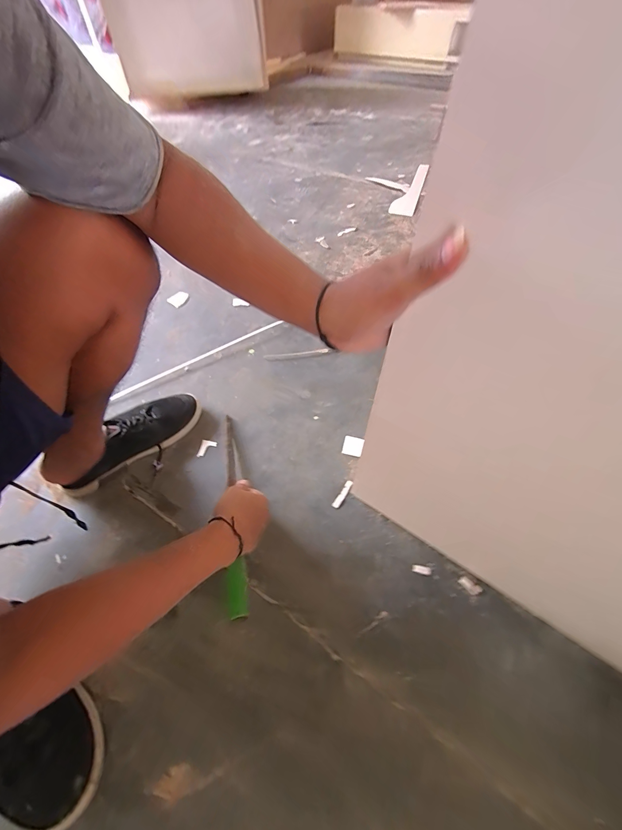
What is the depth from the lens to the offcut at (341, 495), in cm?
55.5
